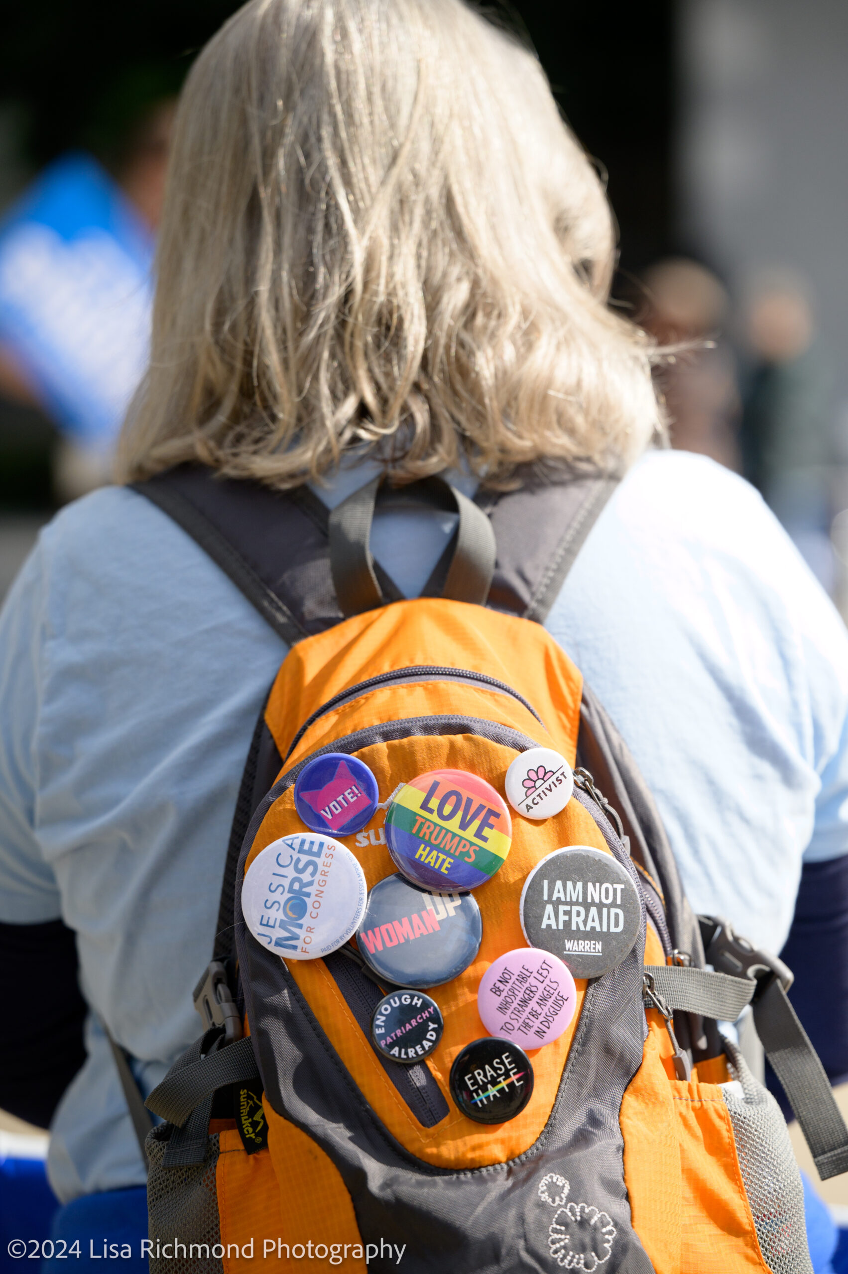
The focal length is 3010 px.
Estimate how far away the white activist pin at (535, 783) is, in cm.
137.8
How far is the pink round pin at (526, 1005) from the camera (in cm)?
135.1
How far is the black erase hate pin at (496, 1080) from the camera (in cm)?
133.9
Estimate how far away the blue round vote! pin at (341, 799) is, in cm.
137.6
